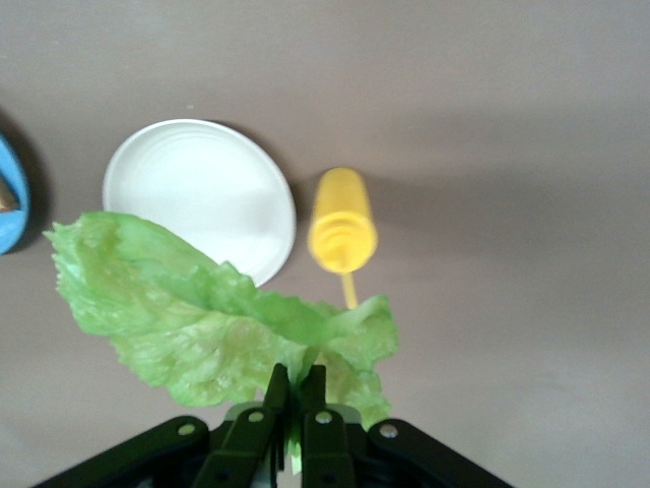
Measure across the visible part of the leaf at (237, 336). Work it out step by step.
Real span ≈ 14.0 cm
Opposite edges: (57, 278), (380, 382)
Apparent span = √((380 − 57)² + (382 − 278)²) = 339 px
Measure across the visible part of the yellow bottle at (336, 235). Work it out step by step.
Real span ≈ 5.2 cm
Opposite edges: (308, 230), (377, 243)
Apparent span = √((377 − 308)² + (243 − 230)²) = 70 px
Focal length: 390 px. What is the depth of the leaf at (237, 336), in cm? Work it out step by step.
Distance = focal length × real span / apparent span = 390 × 14.0 / 339 = 16.1 cm
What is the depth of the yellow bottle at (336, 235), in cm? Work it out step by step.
Distance = focal length × real span / apparent span = 390 × 5.2 / 70 = 29.0 cm
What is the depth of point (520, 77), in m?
0.362
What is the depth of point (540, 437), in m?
0.570
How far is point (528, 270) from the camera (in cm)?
45.0
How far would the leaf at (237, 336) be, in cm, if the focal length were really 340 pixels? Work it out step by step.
Distance = focal length × real span / apparent span = 340 × 14.0 / 339 = 14.0 cm
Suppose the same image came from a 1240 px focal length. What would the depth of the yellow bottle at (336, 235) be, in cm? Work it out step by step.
Distance = focal length × real span / apparent span = 1240 × 5.2 / 70 = 92.1 cm
